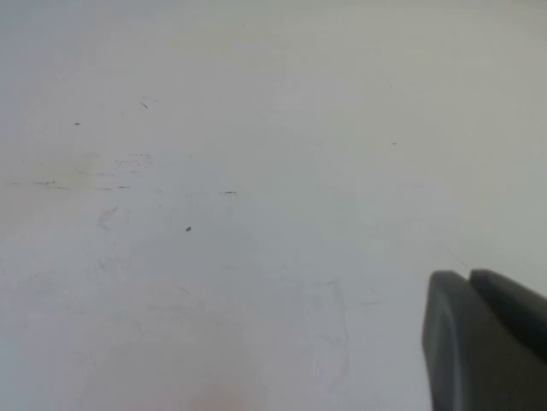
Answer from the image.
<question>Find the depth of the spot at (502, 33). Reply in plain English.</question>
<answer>The z-distance from the camera to the spot at (502, 33) is 56 cm.</answer>
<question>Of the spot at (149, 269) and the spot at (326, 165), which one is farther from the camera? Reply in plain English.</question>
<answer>Of the spot at (326, 165) and the spot at (149, 269), the one sitting further away is the spot at (326, 165).</answer>
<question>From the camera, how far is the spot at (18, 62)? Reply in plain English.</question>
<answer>The depth at the spot at (18, 62) is 53 cm.</answer>
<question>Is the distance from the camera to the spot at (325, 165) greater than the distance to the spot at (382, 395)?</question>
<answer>Yes.</answer>
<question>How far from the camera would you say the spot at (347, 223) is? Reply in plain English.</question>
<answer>The camera's distance to the spot at (347, 223) comes out to 35 cm.</answer>
